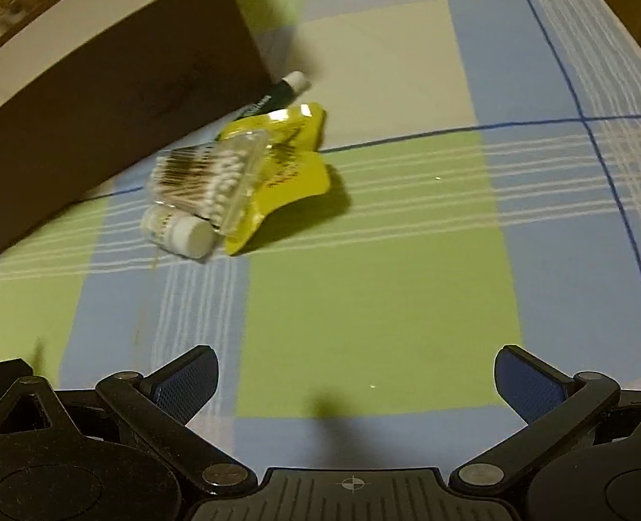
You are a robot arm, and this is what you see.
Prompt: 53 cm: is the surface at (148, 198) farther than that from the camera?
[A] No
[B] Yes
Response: [A] No

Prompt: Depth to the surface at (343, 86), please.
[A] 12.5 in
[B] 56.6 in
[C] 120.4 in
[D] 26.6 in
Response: [A] 12.5 in

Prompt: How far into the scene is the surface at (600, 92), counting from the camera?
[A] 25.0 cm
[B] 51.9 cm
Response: [A] 25.0 cm

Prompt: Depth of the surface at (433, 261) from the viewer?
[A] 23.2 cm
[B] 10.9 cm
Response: [A] 23.2 cm

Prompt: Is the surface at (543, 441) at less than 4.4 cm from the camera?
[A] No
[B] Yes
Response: [A] No

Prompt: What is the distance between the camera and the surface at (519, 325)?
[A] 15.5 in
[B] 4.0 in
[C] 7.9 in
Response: [C] 7.9 in

